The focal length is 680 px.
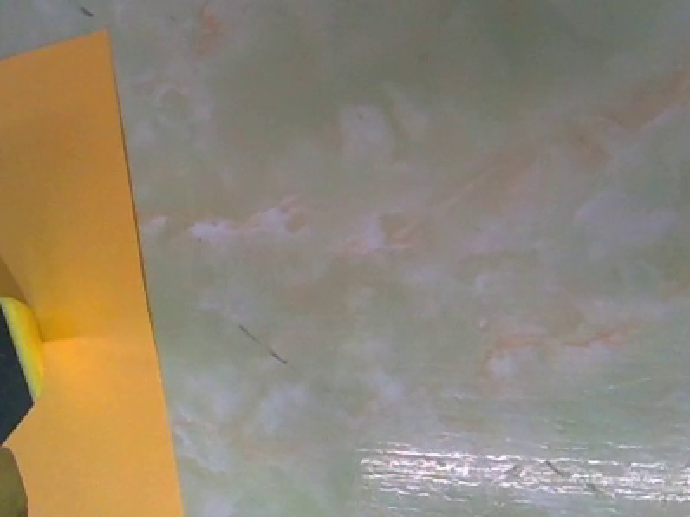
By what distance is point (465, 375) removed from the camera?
168 millimetres

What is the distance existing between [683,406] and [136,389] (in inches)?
6.46

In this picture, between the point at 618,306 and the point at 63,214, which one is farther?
the point at 63,214

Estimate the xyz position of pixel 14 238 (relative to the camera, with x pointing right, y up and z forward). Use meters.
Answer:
(-0.120, 0.007, 0.245)

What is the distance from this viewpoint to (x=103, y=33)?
204mm

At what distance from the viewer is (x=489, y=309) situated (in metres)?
0.16

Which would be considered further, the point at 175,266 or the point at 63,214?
the point at 63,214

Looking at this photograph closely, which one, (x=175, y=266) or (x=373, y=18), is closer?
(x=373, y=18)

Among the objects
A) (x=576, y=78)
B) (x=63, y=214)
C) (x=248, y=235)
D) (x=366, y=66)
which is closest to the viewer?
(x=576, y=78)

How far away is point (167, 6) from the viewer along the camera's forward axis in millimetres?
190

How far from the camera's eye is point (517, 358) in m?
0.16

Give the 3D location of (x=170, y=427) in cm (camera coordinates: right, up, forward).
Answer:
(-5.7, -5.4, 22.3)

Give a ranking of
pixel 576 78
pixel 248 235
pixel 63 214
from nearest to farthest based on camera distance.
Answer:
pixel 576 78 → pixel 248 235 → pixel 63 214

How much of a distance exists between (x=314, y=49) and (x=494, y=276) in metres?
0.07

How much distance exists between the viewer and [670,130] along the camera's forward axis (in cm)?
13.5

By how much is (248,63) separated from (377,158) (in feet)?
0.15

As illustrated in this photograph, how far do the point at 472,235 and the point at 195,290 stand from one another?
0.295ft

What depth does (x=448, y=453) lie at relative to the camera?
175mm

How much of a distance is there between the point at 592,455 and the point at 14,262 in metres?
0.20

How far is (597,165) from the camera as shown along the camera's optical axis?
0.14 metres

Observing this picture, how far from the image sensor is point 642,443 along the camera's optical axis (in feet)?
0.49

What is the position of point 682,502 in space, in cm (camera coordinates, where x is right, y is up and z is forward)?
(7.3, -5.3, 15.0)

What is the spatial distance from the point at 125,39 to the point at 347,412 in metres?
0.13
